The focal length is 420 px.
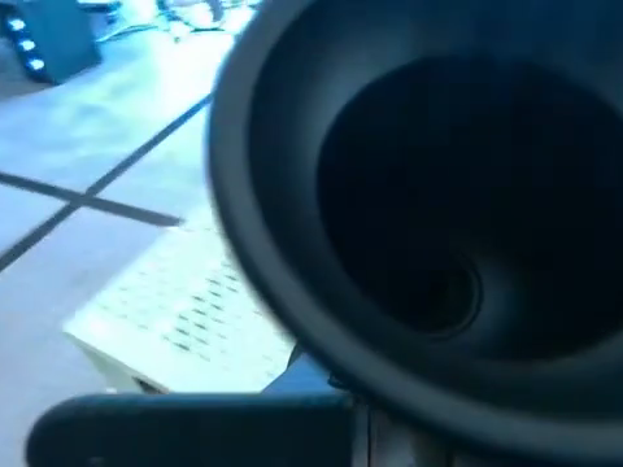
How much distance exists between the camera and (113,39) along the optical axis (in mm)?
3768

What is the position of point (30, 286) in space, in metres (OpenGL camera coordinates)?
(-1.061, -0.200, -1.679)

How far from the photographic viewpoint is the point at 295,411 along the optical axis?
36 mm

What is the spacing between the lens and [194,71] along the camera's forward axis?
315.1 cm

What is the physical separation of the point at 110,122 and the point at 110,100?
1.093 ft

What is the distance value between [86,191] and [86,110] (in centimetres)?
94.2

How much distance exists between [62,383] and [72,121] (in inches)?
73.89

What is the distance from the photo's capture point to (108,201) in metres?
2.04

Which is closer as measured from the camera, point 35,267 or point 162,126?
point 35,267

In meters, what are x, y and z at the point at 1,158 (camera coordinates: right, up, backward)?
(-1.652, 0.399, -2.392)

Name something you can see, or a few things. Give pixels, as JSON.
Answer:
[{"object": "hollow black round", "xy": [451, 222]}]

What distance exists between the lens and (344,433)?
37 mm

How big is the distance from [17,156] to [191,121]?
926mm

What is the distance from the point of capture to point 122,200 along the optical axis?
2038 mm

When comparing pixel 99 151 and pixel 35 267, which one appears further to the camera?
pixel 99 151

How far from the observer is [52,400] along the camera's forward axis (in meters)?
1.32

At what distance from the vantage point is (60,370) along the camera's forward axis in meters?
1.39

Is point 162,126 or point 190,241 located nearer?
point 190,241
